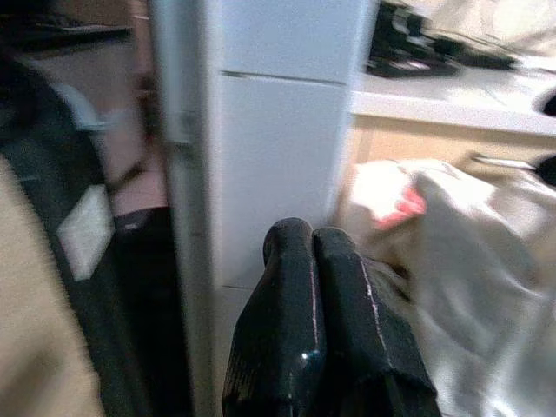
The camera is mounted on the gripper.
(1) Figure out the depth difference between the point at (497, 51) and the closer point at (381, 327)
Solution: 874 millimeters.
(2) Estimate, in the real 3D scene, the distance from the point at (497, 51) to the point at (381, 327).
Solution: 1131 millimeters.
(3) Estimate how far from the lens the point at (303, 184) is.
Solution: 390 millimeters.
(4) The point at (269, 179) — depth?
Solution: 383 millimeters.
(5) Say how far the point at (287, 85) is from the point at (304, 90).
Solution: 16 millimeters.
